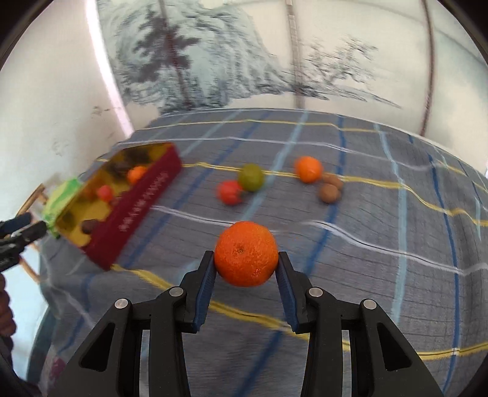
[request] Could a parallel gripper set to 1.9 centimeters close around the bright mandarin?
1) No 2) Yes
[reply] 1) No
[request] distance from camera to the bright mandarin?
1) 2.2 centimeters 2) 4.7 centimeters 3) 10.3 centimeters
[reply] 3) 10.3 centimeters
